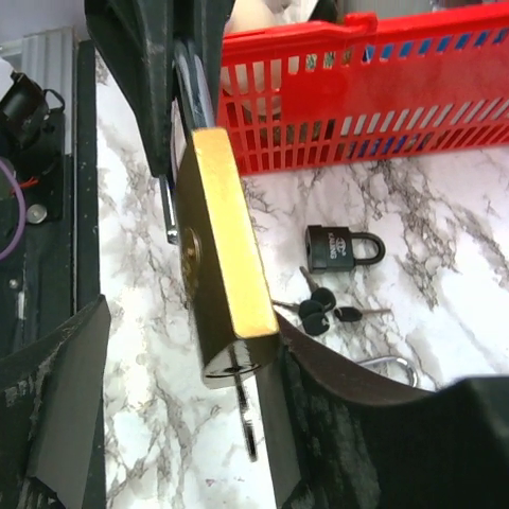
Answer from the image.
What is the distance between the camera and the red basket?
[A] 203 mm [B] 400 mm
B
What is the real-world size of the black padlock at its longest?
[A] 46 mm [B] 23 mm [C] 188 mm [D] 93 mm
D
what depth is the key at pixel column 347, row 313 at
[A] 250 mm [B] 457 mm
B
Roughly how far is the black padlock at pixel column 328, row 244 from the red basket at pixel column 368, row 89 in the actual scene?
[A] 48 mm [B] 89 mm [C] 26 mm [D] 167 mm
D
